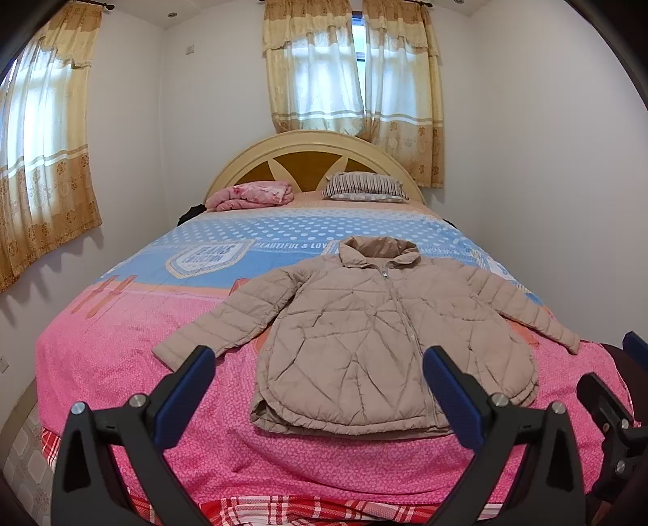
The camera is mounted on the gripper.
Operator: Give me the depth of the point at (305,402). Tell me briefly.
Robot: I'd estimate 26.4 cm.
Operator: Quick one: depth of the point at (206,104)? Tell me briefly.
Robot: I'd say 159.9 cm.
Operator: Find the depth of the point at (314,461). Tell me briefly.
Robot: Depth: 23.5 cm.
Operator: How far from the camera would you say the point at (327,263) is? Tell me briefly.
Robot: Approximately 68.3 cm.
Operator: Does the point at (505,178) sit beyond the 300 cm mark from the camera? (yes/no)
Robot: no
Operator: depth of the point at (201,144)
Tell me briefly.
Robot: About 176.9 cm from the camera.
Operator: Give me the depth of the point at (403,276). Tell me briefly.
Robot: The depth is 61.1 cm.
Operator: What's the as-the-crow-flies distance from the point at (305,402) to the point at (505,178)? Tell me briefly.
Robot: Just about 199.0 cm.
